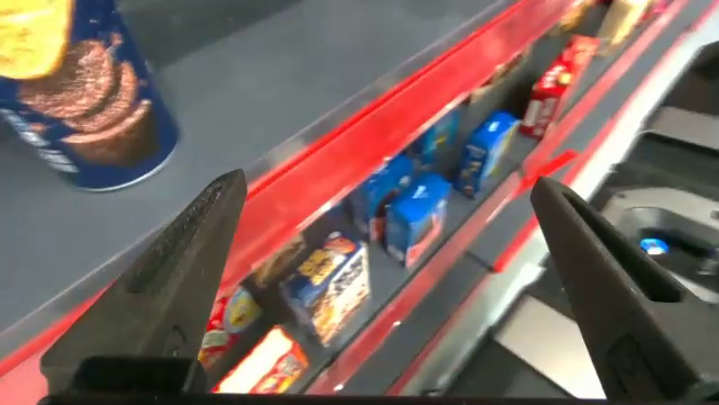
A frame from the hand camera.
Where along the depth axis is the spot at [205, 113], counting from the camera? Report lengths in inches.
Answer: 9.0 in
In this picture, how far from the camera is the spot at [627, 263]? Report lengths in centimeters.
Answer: 8.9 cm
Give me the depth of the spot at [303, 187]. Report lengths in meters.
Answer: 0.213 m
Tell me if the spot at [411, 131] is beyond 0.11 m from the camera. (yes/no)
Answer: yes
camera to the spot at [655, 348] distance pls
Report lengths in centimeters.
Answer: 7.2 cm
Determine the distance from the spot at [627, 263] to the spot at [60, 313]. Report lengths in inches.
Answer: 8.2 in
